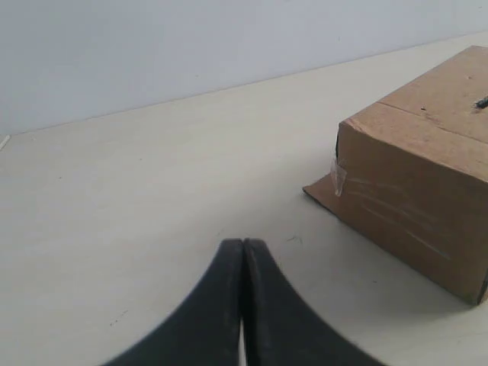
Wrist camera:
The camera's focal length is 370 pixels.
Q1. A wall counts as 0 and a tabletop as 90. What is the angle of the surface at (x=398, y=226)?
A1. 2°

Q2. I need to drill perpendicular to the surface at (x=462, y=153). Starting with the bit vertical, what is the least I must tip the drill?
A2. 1°

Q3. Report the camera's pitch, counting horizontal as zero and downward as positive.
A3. 37°

